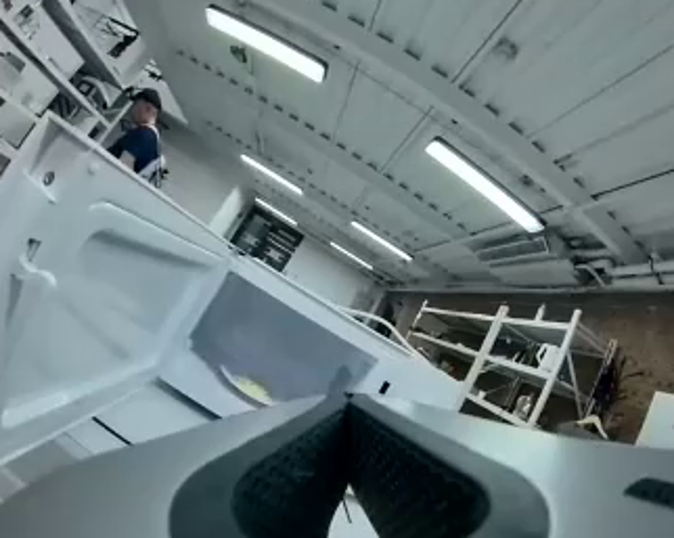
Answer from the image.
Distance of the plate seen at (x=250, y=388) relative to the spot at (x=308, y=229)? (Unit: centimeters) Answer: 407 centimetres
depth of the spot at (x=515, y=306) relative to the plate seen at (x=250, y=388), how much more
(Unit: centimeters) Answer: 317 centimetres
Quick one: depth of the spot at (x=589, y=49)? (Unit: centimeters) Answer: 117 centimetres
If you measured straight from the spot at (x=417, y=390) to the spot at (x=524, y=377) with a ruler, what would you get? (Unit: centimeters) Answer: 291 centimetres
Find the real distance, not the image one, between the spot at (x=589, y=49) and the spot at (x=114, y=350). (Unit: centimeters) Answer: 219 centimetres
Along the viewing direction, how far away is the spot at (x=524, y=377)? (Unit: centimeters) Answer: 269 centimetres
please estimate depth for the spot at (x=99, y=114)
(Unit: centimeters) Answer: 257 centimetres
